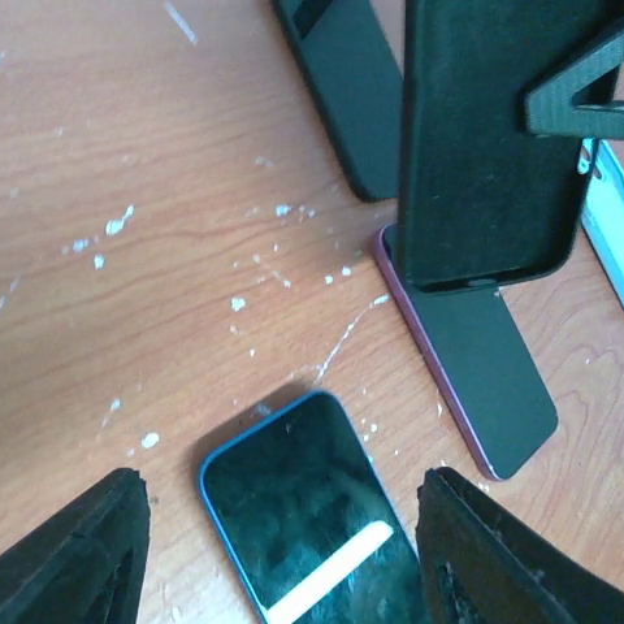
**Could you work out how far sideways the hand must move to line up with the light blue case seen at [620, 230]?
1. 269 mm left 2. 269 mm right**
2. 269 mm right

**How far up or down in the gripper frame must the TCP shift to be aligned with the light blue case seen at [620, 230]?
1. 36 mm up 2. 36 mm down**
2. 36 mm down

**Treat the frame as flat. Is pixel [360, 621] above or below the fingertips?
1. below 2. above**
1. below

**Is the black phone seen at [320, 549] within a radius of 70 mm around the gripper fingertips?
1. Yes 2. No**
2. No

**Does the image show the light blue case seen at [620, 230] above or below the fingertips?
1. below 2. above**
2. above

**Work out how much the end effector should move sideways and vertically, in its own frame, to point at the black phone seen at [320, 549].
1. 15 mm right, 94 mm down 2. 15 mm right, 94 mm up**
1. 15 mm right, 94 mm down

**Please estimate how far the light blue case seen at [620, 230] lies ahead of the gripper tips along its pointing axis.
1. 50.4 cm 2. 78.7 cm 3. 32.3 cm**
3. 32.3 cm

